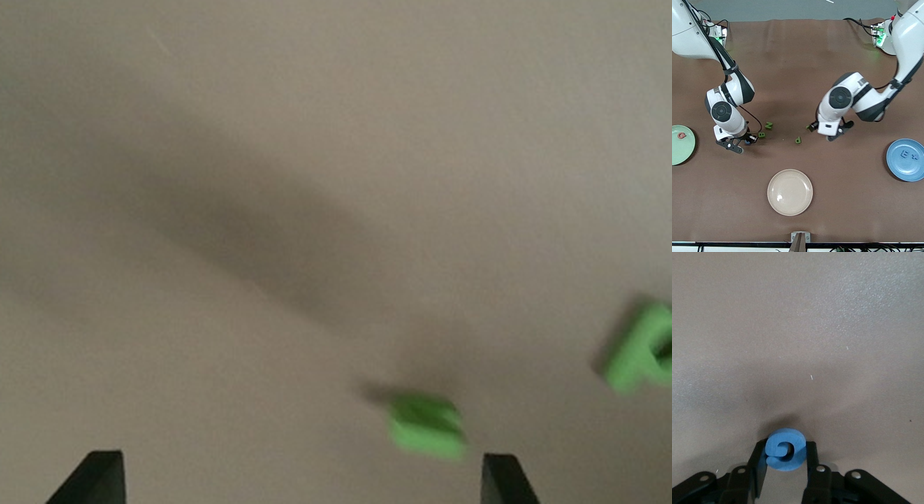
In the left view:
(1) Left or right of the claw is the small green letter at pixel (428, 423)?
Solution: Right!
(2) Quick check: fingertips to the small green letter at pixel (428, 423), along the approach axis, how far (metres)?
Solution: That'd be 0.064 metres.
